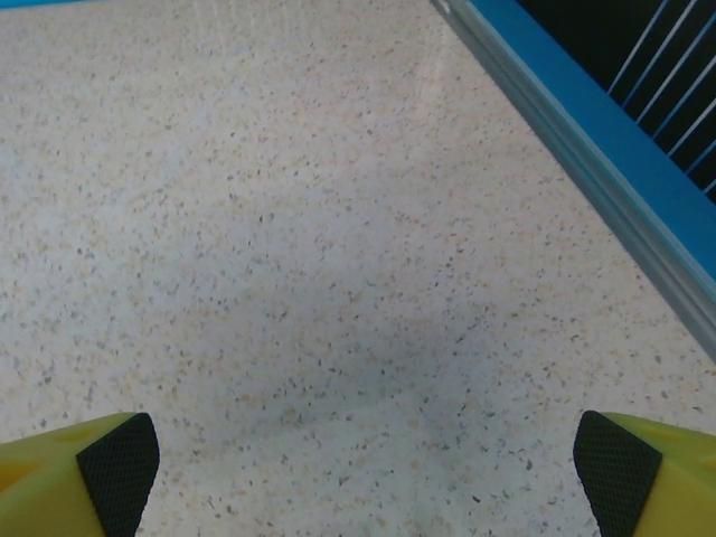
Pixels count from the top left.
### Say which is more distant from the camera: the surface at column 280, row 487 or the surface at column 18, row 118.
The surface at column 18, row 118, I'd say.

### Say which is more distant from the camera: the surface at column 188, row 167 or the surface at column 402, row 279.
The surface at column 188, row 167, I'd say.

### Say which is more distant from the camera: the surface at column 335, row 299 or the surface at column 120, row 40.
The surface at column 120, row 40, I'd say.

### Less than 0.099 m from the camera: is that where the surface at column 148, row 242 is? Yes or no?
no

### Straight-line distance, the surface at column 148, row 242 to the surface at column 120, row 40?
Estimated: 0.209 m.

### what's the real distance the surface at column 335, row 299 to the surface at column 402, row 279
~0.038 m

